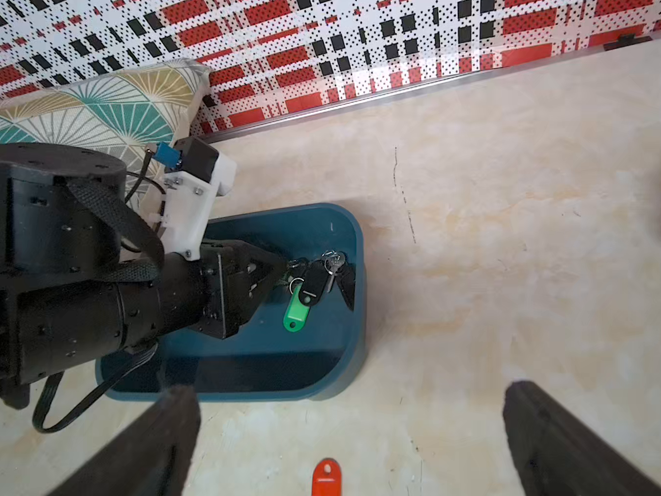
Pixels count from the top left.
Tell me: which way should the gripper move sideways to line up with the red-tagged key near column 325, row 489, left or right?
left
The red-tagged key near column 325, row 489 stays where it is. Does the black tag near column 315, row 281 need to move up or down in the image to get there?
down
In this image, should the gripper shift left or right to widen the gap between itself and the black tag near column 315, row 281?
right
